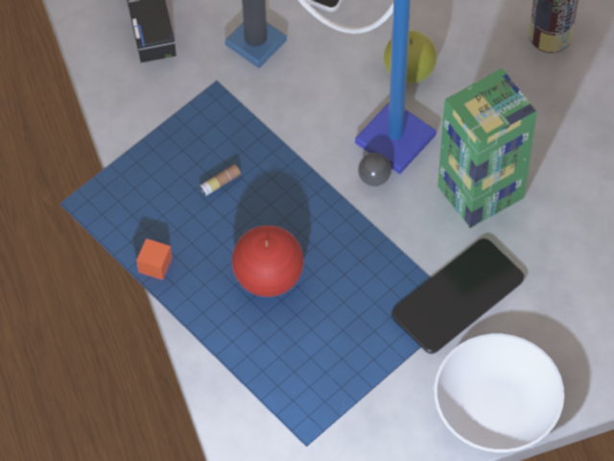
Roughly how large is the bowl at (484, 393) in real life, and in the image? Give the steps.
True size ≈ 14.3 cm
Edges: (435, 393), (563, 393)
Size in pixels = 563 - 435 = 128 px
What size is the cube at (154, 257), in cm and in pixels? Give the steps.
True size ≈ 4.0 cm
Edges: (149, 275), (159, 243)
Size in pixels = √((159 - 149)² + (275 - 243)²) = 34 px
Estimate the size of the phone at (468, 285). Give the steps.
True size ≈ 15.1 cm
Edges: (408, 335), (505, 256)
Size in pixels = √((505 - 408)² + (335 - 256)²) = 125 px
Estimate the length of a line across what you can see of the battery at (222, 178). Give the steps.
True size ≈ 5.1 cm
Edges: (202, 191), (238, 169)
Size in pixels = √((238 - 202)² + (191 - 169)²) = 42 px
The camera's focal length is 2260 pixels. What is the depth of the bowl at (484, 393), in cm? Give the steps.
Depth = focal length × true size / size in pixels = 2260 × 14.3 / 128 = 252.5 cm
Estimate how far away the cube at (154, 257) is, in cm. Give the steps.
Depth = focal length × true size / size in pixels = 2260 × 4.0 / 34 = 265.9 cm
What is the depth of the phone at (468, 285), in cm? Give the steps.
Depth = focal length × true size / size in pixels = 2260 × 15.1 / 125 = 273.0 cm
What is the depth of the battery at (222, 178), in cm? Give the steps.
Depth = focal length × true size / size in pixels = 2260 × 5.1 / 42 = 274.4 cm
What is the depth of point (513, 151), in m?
2.550
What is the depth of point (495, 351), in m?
2.557
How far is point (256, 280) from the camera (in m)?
2.562
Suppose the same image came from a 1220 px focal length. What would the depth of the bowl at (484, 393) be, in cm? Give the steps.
Depth = focal length × true size / size in pixels = 1220 × 14.3 / 128 = 136.3 cm
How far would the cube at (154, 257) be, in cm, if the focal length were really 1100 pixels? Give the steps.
Depth = focal length × true size / size in pixels = 1100 × 4.0 / 34 = 129.4 cm
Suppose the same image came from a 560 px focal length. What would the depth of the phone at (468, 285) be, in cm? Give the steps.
Depth = focal length × true size / size in pixels = 560 × 15.1 / 125 = 67.6 cm
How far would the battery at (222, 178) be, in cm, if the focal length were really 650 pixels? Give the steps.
Depth = focal length × true size / size in pixels = 650 × 5.1 / 42 = 78.9 cm
